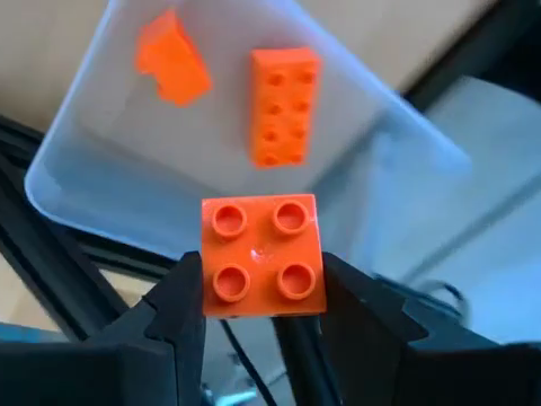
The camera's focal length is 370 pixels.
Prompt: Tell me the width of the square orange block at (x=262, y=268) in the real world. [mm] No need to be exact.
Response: 31 mm

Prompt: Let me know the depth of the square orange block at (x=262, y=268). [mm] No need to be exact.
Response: 95 mm

